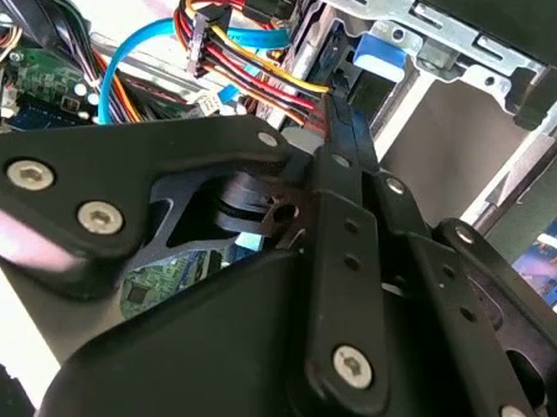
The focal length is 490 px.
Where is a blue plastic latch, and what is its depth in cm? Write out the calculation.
Location: (376, 56)
Opposite edges: (358, 48), (403, 67)
Apparent size = √((403 − 358)² + (67 − 48)²) = 49 px
Physical size ≈ 1.6 cm
Depth = focal length × physical size / apparent size = 490 × 1.6 / 49 = 16.0 cm
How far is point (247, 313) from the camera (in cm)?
7.3
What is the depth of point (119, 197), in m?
0.076
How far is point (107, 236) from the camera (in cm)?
6.9
